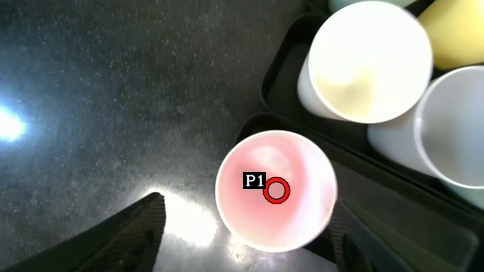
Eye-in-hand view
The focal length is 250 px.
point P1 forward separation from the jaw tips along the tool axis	7.4 centimeters
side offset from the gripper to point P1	right by 2.4 centimeters
